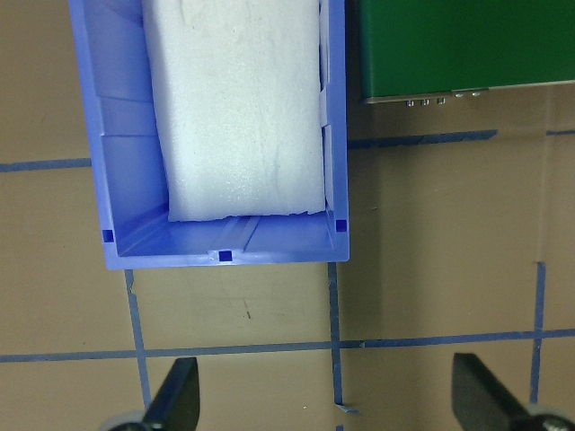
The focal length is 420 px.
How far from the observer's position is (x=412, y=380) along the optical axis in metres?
0.51

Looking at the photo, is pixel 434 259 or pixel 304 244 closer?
pixel 304 244

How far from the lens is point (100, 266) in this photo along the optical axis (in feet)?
1.59

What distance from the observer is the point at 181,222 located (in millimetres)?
435

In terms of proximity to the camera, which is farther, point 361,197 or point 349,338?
point 349,338

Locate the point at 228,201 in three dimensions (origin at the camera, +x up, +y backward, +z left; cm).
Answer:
(1.6, -43.0, 6.3)

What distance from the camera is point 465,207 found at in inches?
18.13

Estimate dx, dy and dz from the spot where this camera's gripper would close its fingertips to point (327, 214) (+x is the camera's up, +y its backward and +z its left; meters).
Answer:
(0.060, -0.238, -0.023)

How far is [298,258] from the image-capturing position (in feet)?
1.11

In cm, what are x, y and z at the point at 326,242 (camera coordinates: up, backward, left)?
(-2.2, -35.2, -3.1)

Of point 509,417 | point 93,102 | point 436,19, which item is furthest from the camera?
point 436,19

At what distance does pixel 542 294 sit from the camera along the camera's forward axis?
48.0 cm

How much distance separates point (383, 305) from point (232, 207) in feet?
0.69

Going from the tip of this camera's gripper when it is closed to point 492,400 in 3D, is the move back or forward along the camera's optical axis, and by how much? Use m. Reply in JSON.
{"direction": "back", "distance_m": 0.045}

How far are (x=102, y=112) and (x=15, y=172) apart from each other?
0.716 feet

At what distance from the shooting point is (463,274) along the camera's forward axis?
477mm

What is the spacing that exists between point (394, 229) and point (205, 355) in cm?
27.2

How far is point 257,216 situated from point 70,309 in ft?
0.86

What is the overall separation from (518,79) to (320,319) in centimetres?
31.9

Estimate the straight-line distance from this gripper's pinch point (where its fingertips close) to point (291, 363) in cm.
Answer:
36.6

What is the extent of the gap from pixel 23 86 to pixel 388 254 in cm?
43.9

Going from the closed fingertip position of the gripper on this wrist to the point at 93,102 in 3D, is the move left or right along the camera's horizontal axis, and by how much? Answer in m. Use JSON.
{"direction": "left", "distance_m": 0.161}

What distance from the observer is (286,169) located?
1.382 feet

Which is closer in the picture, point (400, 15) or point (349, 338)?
point (400, 15)

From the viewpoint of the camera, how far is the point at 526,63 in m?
0.36

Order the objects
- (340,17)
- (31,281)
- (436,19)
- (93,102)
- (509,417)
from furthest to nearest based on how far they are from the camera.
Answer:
1. (31,281)
2. (436,19)
3. (93,102)
4. (340,17)
5. (509,417)

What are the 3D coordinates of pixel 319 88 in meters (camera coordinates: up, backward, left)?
(0.125, -0.404, -0.028)
